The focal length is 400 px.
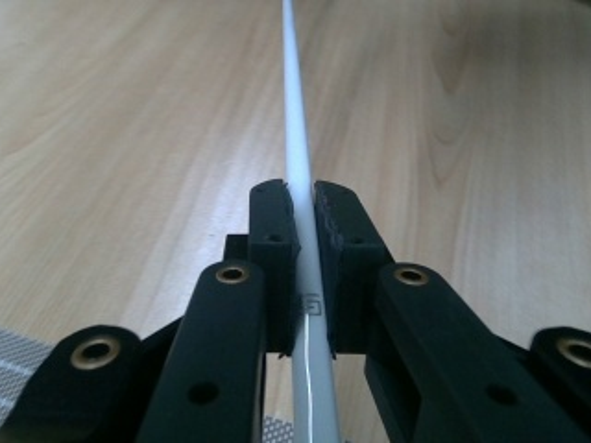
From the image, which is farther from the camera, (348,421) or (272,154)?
(272,154)

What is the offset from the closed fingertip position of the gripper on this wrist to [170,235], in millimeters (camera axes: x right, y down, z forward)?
(-65, -1, 81)

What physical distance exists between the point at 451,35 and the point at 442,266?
0.18 meters

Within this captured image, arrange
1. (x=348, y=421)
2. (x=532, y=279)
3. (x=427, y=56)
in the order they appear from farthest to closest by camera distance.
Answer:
(x=427, y=56) > (x=532, y=279) > (x=348, y=421)

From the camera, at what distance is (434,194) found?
0.701ft

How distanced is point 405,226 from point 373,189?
2.6 cm

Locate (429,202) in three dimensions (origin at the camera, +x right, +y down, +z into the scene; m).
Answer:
(0.069, -0.010, 0.211)

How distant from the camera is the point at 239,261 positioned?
0.08m

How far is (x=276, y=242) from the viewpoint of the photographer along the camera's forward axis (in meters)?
0.08

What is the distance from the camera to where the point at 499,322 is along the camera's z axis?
0.18m

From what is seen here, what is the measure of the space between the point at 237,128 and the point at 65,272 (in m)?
0.12

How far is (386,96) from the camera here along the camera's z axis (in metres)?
0.25

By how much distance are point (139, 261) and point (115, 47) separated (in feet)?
0.54

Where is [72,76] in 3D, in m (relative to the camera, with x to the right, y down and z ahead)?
(-0.142, -0.092, 0.246)

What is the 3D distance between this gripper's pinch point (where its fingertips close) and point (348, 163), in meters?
0.12

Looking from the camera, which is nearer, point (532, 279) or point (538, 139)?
point (532, 279)

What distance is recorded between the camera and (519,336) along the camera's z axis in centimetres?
17.8

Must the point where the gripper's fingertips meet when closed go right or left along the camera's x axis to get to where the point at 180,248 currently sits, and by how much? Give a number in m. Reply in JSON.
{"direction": "left", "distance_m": 0.059}

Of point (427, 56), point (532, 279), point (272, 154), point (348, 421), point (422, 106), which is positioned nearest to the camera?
point (348, 421)

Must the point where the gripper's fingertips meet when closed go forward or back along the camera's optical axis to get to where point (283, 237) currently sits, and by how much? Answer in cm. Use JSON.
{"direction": "back", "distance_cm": 3.0}

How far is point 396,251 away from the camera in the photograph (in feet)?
0.64

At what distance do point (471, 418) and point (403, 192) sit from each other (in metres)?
0.17

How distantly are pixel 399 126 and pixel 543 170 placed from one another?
80mm

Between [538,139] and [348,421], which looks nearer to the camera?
[348,421]

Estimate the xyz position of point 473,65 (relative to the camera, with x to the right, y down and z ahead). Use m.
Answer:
(0.115, -0.101, 0.265)

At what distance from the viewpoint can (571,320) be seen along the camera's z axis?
183 mm

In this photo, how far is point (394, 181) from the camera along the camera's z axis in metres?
0.22
